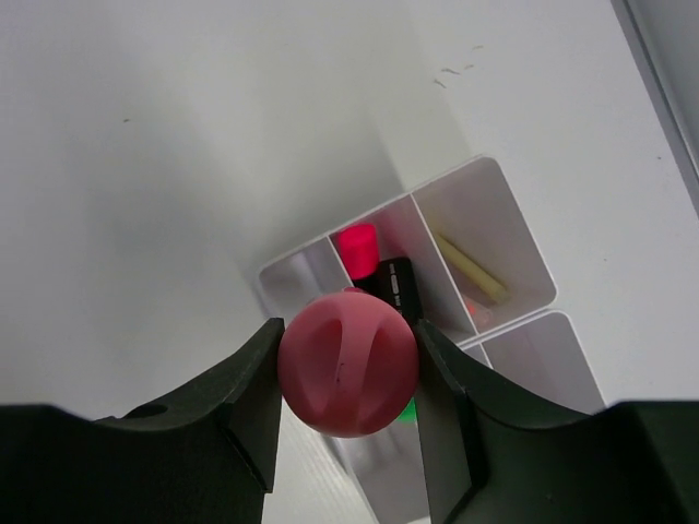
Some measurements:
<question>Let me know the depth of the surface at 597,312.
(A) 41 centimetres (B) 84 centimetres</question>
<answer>A</answer>
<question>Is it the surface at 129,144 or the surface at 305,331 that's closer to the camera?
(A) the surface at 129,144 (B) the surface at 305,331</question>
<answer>B</answer>
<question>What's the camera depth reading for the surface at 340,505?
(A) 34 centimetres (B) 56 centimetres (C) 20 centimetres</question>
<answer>A</answer>
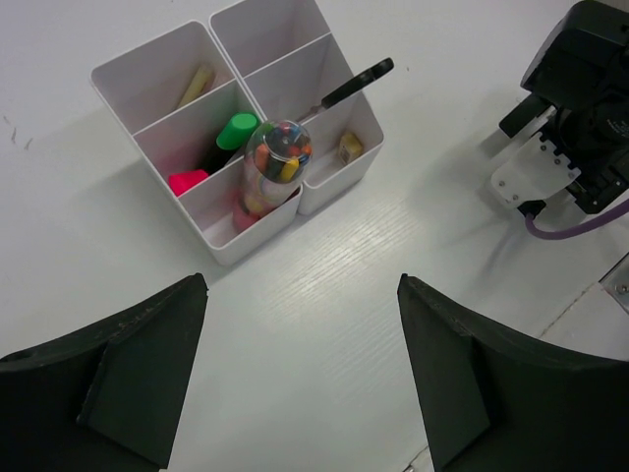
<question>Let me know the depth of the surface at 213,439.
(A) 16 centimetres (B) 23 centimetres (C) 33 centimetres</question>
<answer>C</answer>
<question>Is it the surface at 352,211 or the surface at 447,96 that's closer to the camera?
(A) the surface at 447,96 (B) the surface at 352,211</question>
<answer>B</answer>
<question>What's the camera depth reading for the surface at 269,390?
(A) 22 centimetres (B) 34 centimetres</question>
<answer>B</answer>
